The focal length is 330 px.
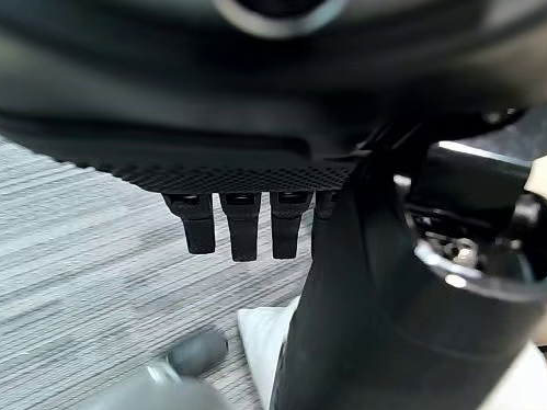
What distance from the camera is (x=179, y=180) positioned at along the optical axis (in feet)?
0.27

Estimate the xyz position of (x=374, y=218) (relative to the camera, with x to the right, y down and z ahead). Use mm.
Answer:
(18, 3, 61)

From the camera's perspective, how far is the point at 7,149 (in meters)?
0.57

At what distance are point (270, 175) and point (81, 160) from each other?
39mm

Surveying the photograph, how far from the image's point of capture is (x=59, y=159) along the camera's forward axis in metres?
0.06

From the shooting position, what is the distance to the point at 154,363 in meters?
0.52

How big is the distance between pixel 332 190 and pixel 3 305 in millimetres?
619

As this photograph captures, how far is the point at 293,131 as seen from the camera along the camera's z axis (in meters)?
0.06

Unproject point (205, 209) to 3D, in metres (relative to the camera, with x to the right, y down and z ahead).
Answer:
(-0.029, 0.002, 0.139)

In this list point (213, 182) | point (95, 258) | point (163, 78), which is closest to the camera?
point (163, 78)

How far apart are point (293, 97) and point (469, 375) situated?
0.06m

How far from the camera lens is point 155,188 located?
88 mm

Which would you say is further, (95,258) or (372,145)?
(95,258)

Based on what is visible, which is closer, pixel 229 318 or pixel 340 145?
pixel 340 145

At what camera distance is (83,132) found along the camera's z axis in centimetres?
5.6

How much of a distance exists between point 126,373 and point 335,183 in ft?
1.83

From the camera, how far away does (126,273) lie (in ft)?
1.81

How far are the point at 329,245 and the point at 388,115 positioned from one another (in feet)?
0.09

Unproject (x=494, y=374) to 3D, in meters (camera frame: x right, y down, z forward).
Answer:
(0.040, 0.031, 0.059)

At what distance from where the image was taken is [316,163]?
72mm

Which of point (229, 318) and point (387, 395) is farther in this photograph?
point (229, 318)

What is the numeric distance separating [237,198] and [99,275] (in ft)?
1.68

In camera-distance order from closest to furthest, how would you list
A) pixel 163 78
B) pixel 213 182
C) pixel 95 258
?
pixel 163 78 < pixel 213 182 < pixel 95 258
